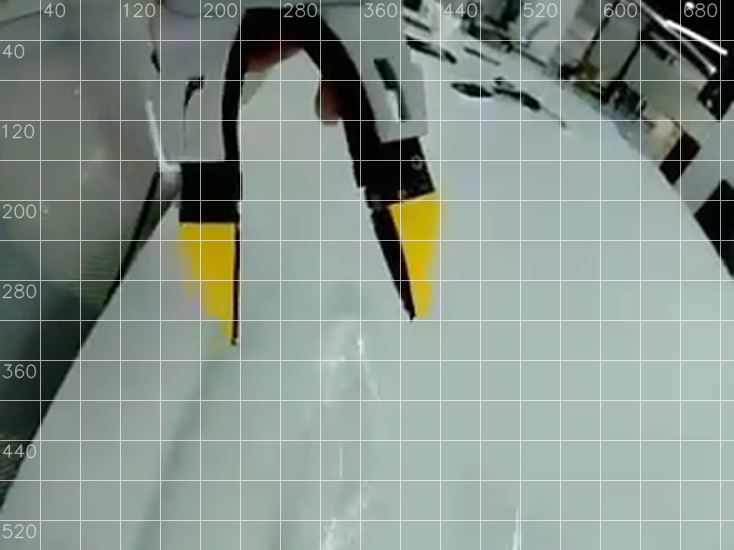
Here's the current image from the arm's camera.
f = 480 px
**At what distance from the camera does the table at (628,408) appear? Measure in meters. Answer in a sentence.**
The distance between the camera and the table at (628,408) comes out to 0.392 m.

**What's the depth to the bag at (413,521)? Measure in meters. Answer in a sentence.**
Looking through the camera, the bag at (413,521) is about 0.232 m away.

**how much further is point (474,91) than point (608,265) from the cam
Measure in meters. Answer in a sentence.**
The range offset of point (474,91) beyond point (608,265) is 0.264 m.

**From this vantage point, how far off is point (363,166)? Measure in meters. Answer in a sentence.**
The estimated depth of point (363,166) from the camera is 0.182 m.

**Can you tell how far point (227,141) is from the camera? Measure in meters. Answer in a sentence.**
Point (227,141) lies at roughly 0.168 m from the camera.

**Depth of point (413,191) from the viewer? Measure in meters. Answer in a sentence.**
From the look of it, point (413,191) is 0.180 m from the camera.

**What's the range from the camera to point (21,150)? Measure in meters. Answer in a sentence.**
The camera is separated from point (21,150) by 0.217 m.

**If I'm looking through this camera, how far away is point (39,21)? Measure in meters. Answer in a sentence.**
Measured from the camera, point (39,21) is 0.210 m away.

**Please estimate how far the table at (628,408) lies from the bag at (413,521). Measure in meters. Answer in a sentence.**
As the crow flies, the table at (628,408) to the bag at (413,521) is 0.276 m.

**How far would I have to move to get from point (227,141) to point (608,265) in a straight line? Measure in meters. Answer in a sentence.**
distance from point (227,141) to point (608,265) is roughly 0.556 m

